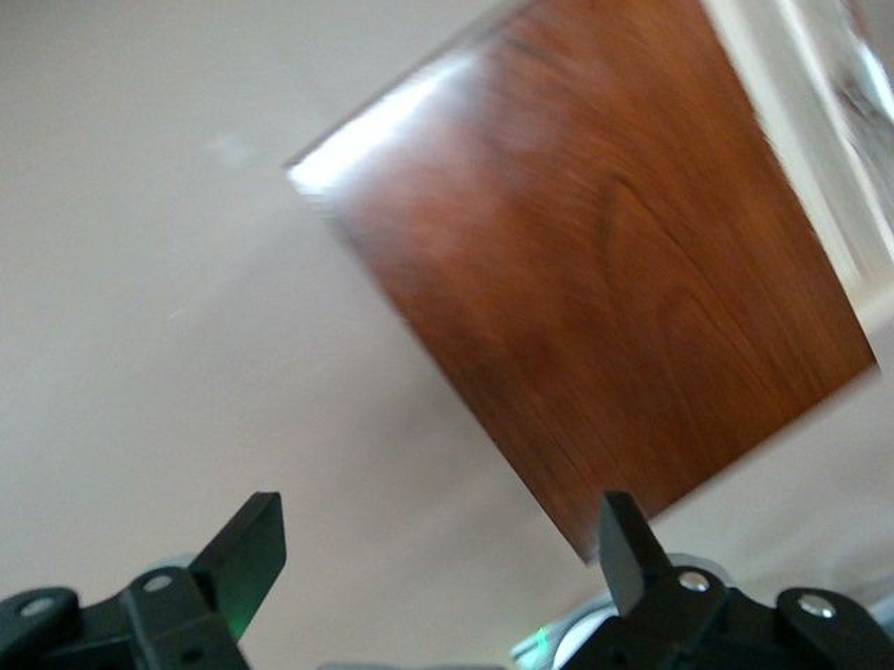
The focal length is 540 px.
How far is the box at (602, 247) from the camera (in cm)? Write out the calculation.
Real size ~ 33.5 cm
Endpoints: (459, 39), (744, 453)
Size in the image = sqrt((744 - 459)**2 + (453 - 39)**2) = 503 px
Distance = focal length * real size / size in the image = 540 * 33.5 / 503 = 36.0 cm
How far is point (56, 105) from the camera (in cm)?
47.7
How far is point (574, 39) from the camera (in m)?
0.312
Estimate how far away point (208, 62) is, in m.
0.481
